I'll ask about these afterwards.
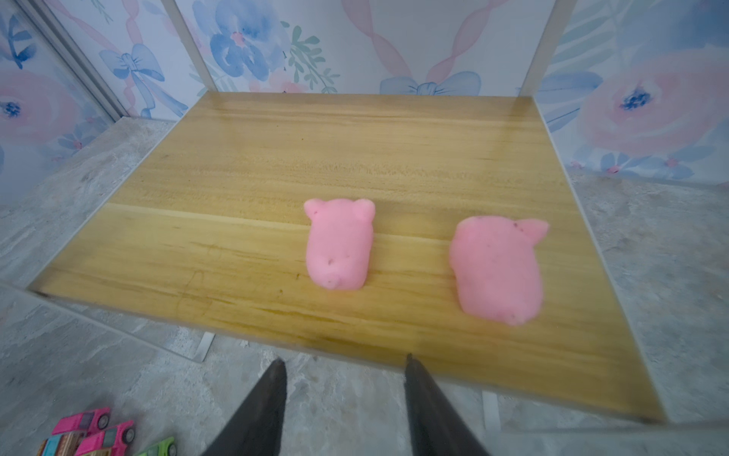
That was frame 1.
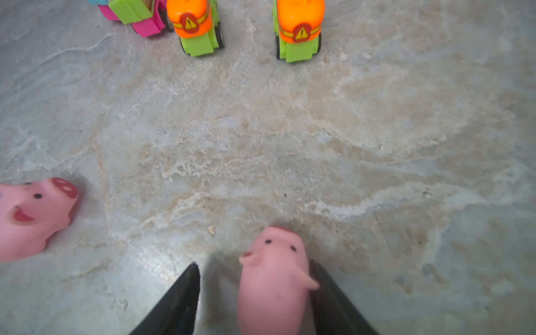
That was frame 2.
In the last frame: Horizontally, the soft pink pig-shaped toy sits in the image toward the left.
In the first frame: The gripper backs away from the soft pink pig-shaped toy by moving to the left.
